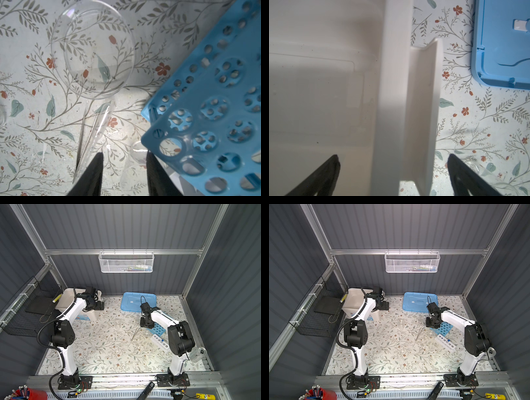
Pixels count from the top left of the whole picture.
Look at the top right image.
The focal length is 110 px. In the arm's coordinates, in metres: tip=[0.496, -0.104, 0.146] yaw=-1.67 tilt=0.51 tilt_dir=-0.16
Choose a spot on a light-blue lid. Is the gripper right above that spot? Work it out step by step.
Light-blue lid: at (515, 50)
Spot straight below the gripper: (389, 128)
Gap right in the image: about 0.259 m
Gap up in the image: about 0.144 m
Image right, in the arm's axes = (cos(yaw), sin(yaw)) = (cos(-1.67), sin(-1.67)) = (-0.099, -0.995)
Image up, in the arm's axes = (-sin(yaw), cos(yaw)) = (0.995, -0.099)
Move = gap right * image right + gap up * image up = 0.259 * (-0.099, -0.995) + 0.144 * (0.995, -0.099) = (0.118, -0.272) m
Target = tip + move = (0.496, -0.104) + (0.118, -0.272) = (0.614, -0.376) m
Length of the move = sqrt(0.118^2 + (-0.272)^2) = 0.296 m
Lined up (within 0.02 m)? 0.296 >= 0.02, so no
